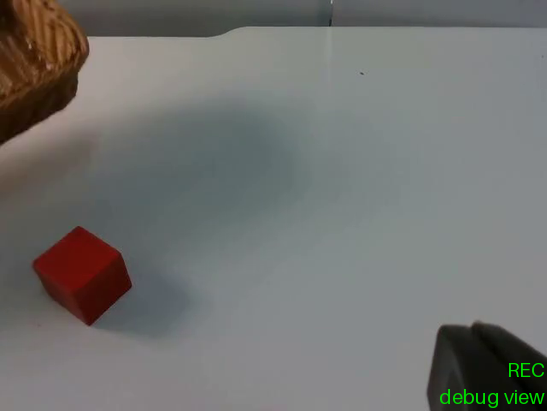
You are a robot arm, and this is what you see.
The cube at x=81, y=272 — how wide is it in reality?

About 2.7 inches, judging by the image.

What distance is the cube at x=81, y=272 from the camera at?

The cube at x=81, y=272 sits about 15.9 inches away.

